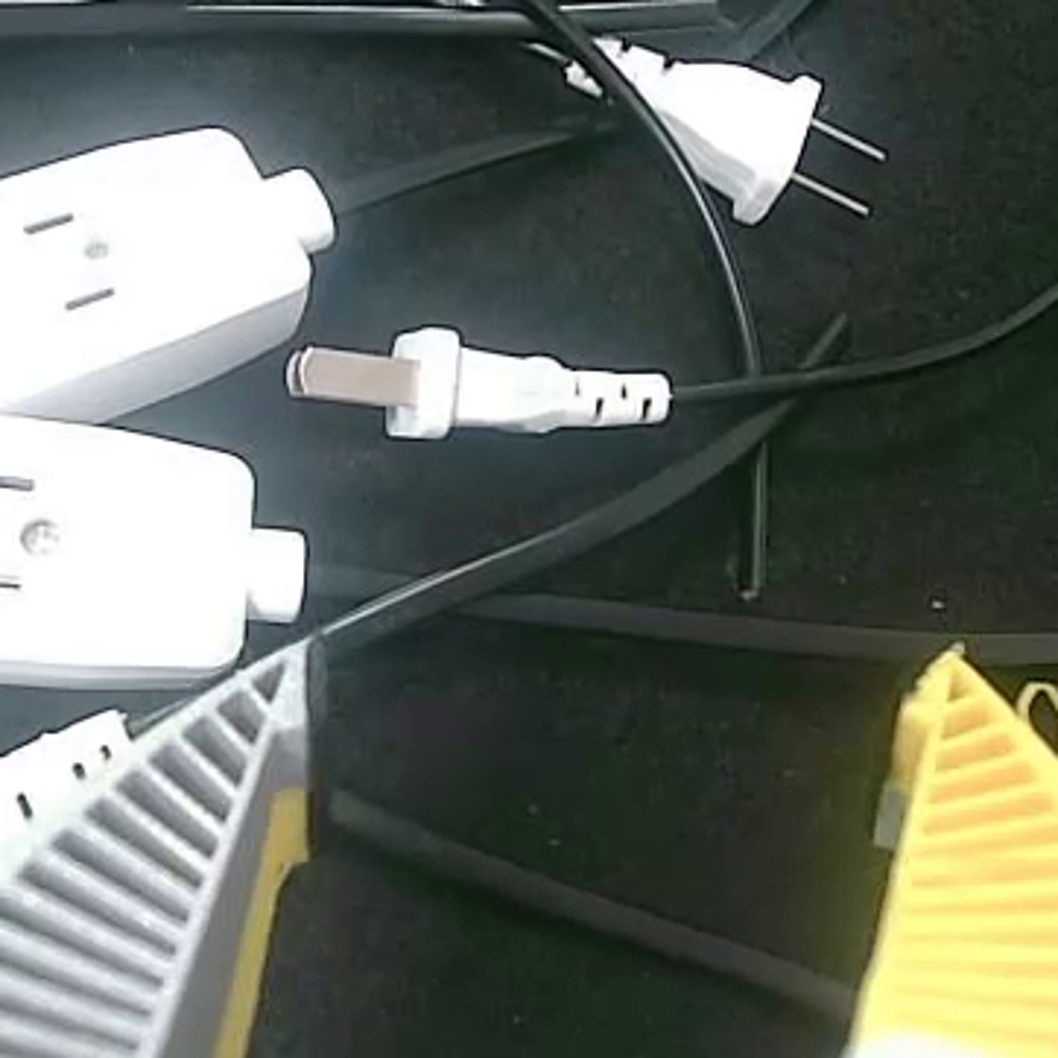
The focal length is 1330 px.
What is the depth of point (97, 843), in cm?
9.6
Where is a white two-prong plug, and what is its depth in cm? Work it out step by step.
Position in the image: (436, 387)
Edge pixels: (290, 382), (667, 382)
Span in the image = 667 - 290 = 377 px
Physical span ≈ 5.3 cm
Depth = focal length · physical span / span in the image = 1330 · 5.3 / 377 = 18.7 cm
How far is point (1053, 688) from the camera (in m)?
0.197
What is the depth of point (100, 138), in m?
0.198
